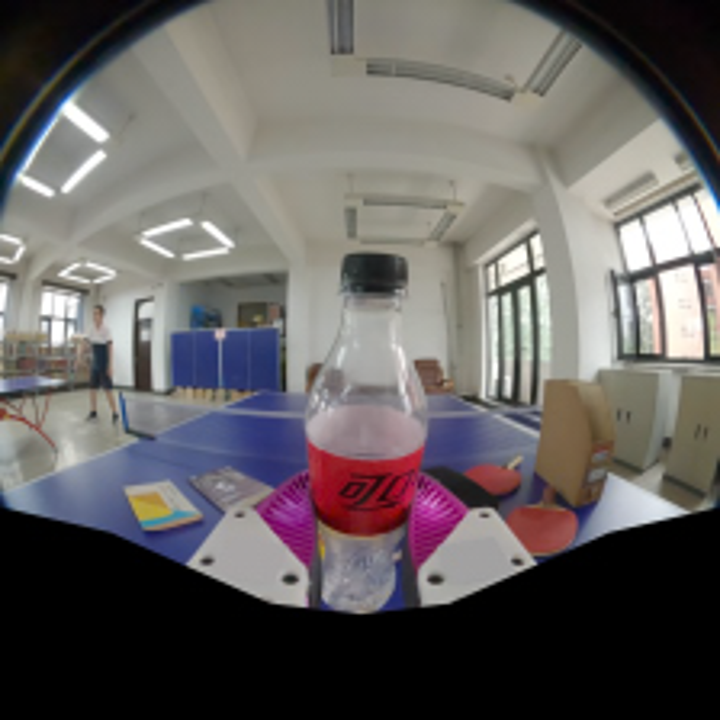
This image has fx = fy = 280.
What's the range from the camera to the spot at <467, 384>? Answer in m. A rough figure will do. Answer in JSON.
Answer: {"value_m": 6.09}
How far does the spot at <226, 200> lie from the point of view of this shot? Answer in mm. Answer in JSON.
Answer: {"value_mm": 3806}
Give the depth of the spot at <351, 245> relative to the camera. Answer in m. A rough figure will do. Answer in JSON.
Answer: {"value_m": 6.08}
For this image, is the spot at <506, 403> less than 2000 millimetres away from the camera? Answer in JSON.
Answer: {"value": false}
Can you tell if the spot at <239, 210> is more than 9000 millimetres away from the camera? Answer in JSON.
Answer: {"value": false}
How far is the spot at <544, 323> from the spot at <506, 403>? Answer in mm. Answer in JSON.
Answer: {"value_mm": 1796}
